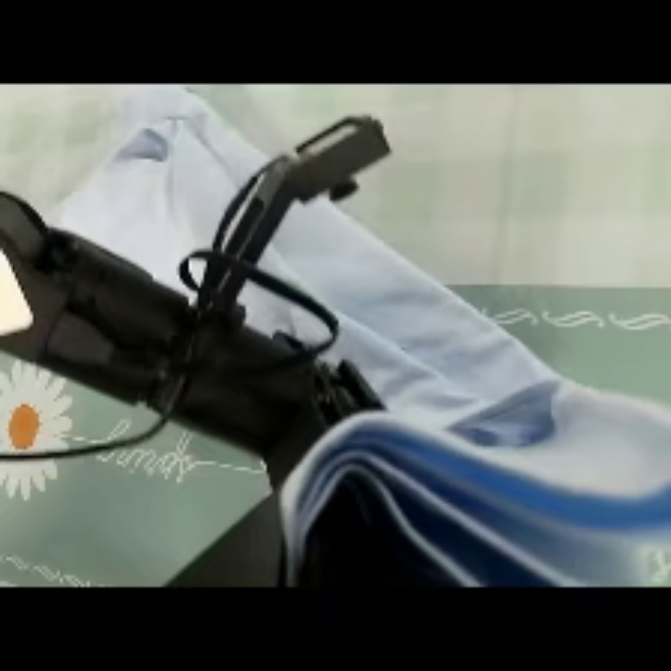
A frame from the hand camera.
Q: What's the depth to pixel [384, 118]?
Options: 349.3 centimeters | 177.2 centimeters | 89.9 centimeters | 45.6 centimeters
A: 45.6 centimeters
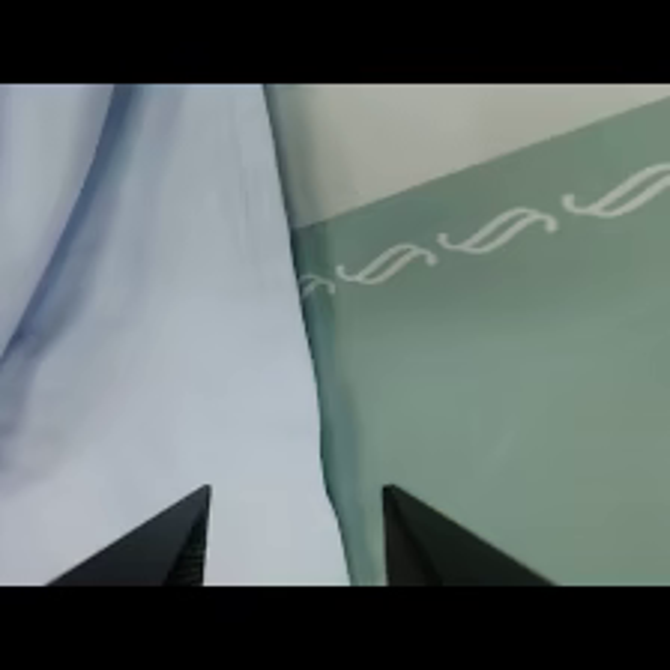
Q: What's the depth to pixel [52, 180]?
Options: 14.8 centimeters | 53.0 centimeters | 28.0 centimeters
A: 28.0 centimeters
